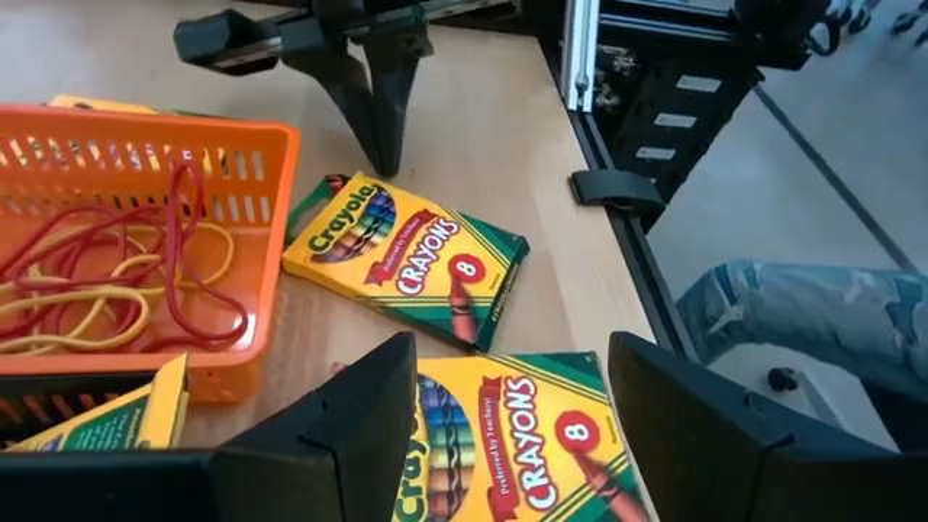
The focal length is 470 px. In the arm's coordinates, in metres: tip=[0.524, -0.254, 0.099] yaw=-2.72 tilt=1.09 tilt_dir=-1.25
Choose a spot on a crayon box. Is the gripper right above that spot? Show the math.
Crayon box: at (400, 253)
Where the gripper would land: (450, 465)
Offset right in the image ≈ -0.028 m
Offset up in the image ≈ 0.099 m
Image right, in the arm's axes = (cos(yaw), sin(yaw)) = (cos(-2.72), sin(-2.72)) = (-0.912, -0.409)
Image up, in the arm's axes = (-sin(yaw), cos(yaw)) = (0.409, -0.912)
Move = offset right × image right + offset up × image up = -0.028 × (-0.912, -0.409) + 0.099 × (0.409, -0.912) = (0.066, -0.079) m
Goal = tip + move = (0.524, -0.254) + (0.066, -0.079) = (0.590, -0.333) m
Distance to move = √(0.066² + (-0.079)²) = 0.103 m
Lined up (within 0.02 m)? 0.103 ≥ 0.02, so no
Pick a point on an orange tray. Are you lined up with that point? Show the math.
Orange tray: at (81, 157)
Where the gripper would land: (450, 465)
Offset right in the image ≈ -0.163 m
Offset up in the image ≈ 0.101 m
Image right, in the arm's axes = (cos(yaw), sin(yaw)) = (cos(-2.72), sin(-2.72)) = (-0.912, -0.409)
Image up, in the arm's axes = (-sin(yaw), cos(yaw)) = (0.409, -0.912)
Move = offset right × image right + offset up × image up = -0.163 × (-0.912, -0.409) + 0.101 × (0.409, -0.912) = (0.190, -0.025) m
Goal = tip + move = (0.524, -0.254) + (0.190, -0.025) = (0.714, -0.279) m
Distance to move = √(0.190² + (-0.025)²) = 0.192 m
Lined up (within 0.02 m)? 0.192 ≥ 0.02, so no
